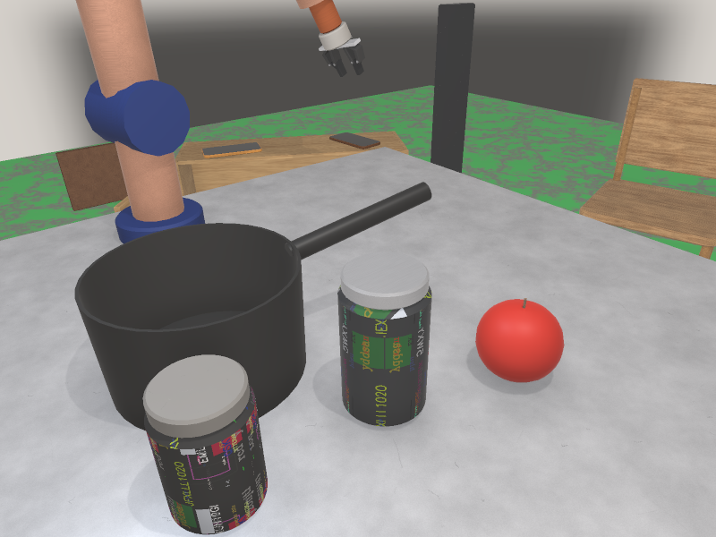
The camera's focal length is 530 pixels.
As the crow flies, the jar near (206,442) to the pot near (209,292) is 29.8 centimeters.
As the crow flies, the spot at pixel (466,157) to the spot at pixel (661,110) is 198.9 centimeters.
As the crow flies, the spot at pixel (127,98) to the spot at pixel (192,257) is 24.6 centimeters.
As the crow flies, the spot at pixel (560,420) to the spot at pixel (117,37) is 66.6 centimeters.
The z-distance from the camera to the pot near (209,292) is 61.1 centimeters.
